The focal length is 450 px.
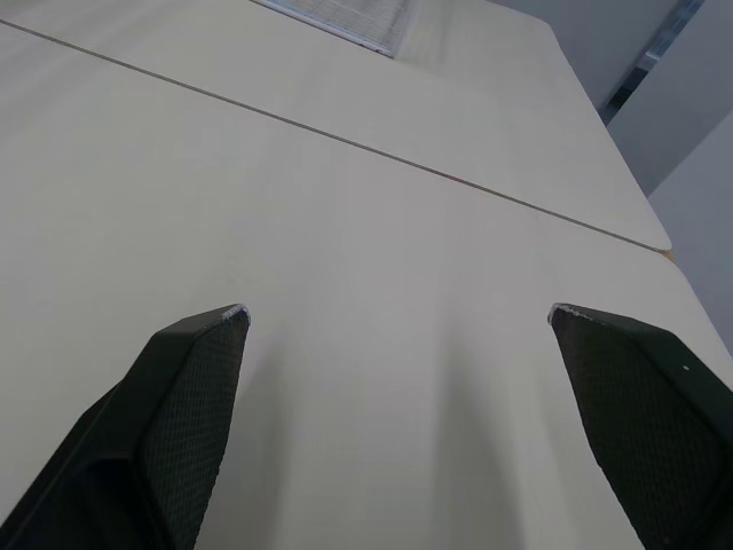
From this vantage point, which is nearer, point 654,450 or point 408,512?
point 654,450

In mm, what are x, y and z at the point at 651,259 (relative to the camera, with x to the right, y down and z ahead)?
(145, -10, 230)

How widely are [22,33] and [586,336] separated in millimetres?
257

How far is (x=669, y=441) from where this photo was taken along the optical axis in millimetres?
64

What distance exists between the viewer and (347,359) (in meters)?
0.135

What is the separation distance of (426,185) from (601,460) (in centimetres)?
15.5

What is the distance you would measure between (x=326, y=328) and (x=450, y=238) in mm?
77

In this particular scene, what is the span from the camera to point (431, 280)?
17.0 centimetres

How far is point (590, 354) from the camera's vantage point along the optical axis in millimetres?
85

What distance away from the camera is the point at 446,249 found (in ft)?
0.609

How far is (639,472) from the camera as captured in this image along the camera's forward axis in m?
0.070

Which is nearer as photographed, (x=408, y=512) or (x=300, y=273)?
(x=408, y=512)

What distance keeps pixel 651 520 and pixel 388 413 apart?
0.070 metres

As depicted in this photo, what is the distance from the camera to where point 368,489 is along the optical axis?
4.40 inches

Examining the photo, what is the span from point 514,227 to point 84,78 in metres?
0.203

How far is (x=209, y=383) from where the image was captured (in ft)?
0.251

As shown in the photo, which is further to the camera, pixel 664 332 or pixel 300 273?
pixel 300 273

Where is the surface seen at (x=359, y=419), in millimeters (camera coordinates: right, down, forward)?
(-3, 39, 124)

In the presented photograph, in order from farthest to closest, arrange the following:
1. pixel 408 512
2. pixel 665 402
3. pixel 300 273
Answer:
pixel 300 273, pixel 408 512, pixel 665 402

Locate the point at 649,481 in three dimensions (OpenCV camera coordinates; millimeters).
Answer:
(43, 31, 68)

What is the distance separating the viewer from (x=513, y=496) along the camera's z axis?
0.120 m

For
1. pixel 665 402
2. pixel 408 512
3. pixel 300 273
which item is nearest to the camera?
pixel 665 402

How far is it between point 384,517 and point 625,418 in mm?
63
